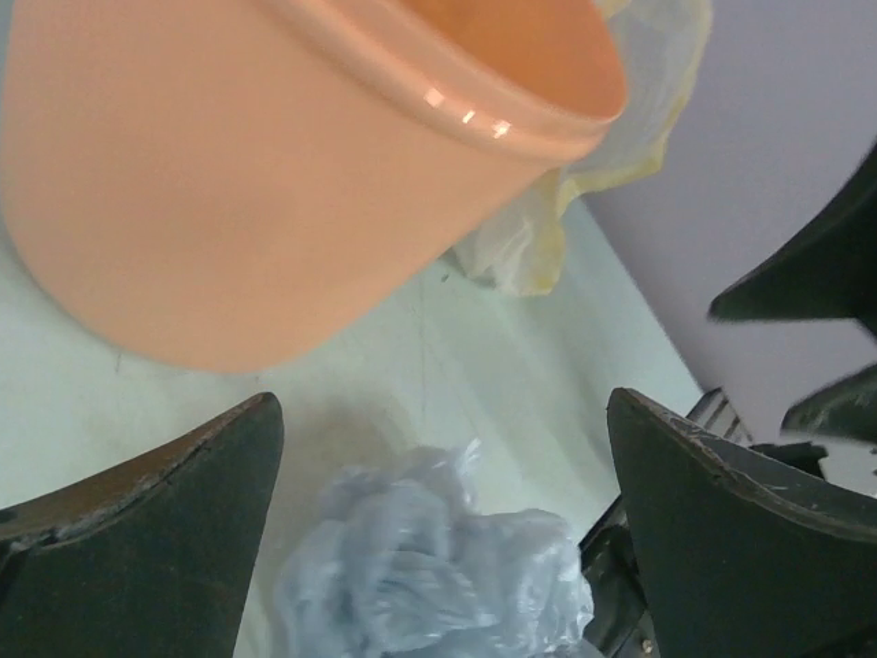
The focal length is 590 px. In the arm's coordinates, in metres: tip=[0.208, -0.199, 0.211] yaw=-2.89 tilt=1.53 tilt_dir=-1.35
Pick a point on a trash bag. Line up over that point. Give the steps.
Trash bag: at (418, 579)
Where the gripper would land: (170, 572)
Offset right in the image: about 0.085 m
Offset up in the image: about -0.006 m
Image right, in the arm's axes = (cos(yaw), sin(yaw)) = (cos(-2.89), sin(-2.89)) = (-0.969, -0.249)
Image up, in the arm's axes = (-sin(yaw), cos(yaw)) = (0.249, -0.969)
Move = offset right * image right + offset up * image up = 0.085 * (-0.969, -0.249) + (-0.006) * (0.249, -0.969) = (-0.084, -0.015) m
Target = tip + move = (0.208, -0.199) + (-0.084, -0.015) = (0.124, -0.214) m
Length of the move = sqrt((-0.084)^2 + (-0.015)^2) = 0.085 m
Already lined up (within 0.02 m)? 0.085 >= 0.02, so no
